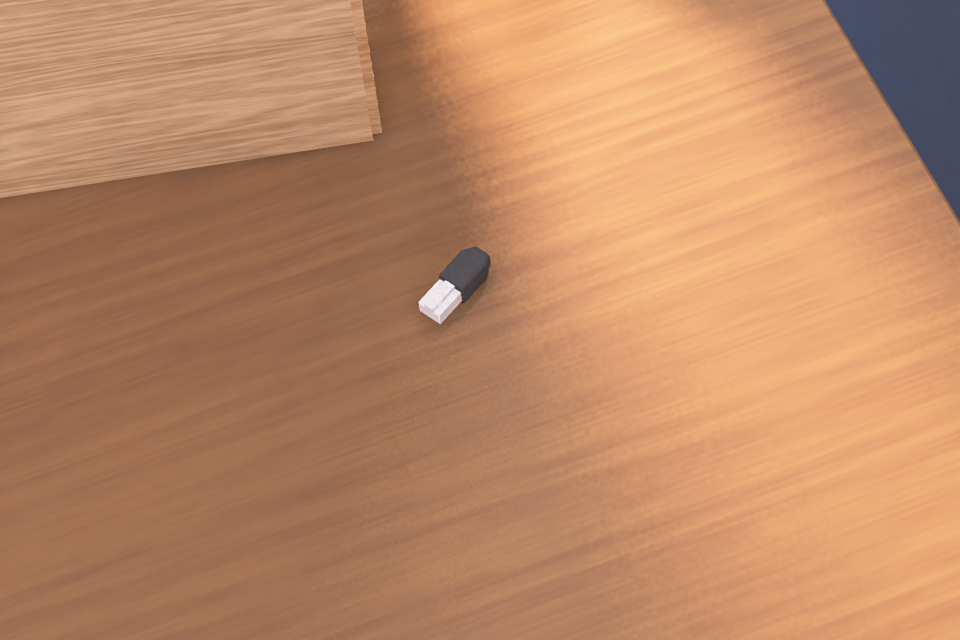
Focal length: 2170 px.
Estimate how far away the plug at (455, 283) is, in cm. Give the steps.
Actual size ≈ 3.8 cm
Edges: (427, 315), (485, 252)
Size in pixels = sqrt((485 - 427)^2 + (315 - 252)^2) = 86 px
Depth = focal length * actual size / size in pixels = 2170 * 3.8 / 86 = 95.9 cm
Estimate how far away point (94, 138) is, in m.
0.956
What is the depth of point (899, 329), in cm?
92.2
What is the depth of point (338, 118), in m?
0.970
